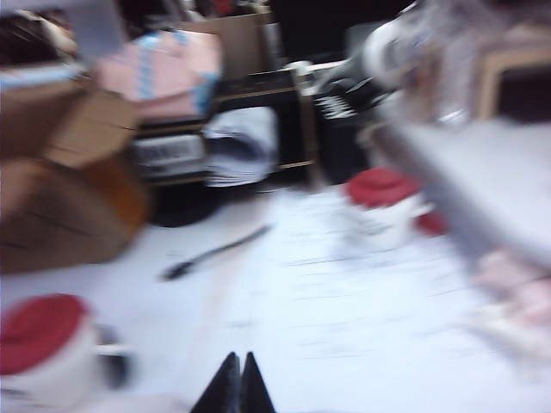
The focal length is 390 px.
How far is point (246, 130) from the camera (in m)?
0.43
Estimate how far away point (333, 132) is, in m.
0.48
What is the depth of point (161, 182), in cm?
48.6
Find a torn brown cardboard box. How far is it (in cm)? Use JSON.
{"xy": [75, 202], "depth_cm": 35.9}
